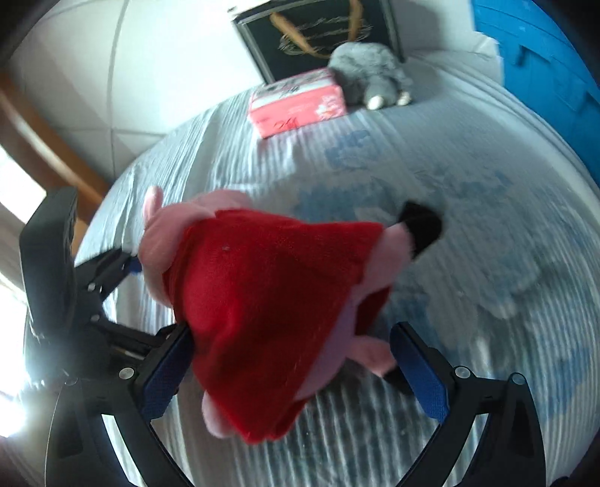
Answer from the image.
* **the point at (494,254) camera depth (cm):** 12.5
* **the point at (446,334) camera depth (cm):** 11.8
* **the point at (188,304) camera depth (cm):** 11.0
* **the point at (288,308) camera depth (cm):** 9.1
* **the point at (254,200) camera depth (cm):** 22.9
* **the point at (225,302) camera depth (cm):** 9.7
